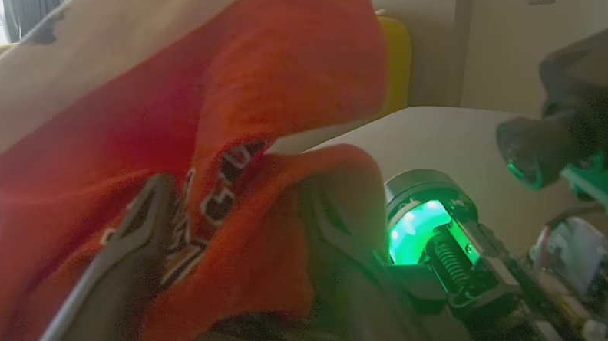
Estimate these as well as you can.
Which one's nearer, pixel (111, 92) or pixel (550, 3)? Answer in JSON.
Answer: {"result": "pixel (111, 92)"}
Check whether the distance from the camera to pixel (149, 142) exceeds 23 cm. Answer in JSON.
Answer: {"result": false}
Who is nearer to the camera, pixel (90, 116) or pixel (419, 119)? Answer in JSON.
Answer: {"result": "pixel (90, 116)"}
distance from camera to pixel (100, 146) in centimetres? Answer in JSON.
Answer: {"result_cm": 9.4}
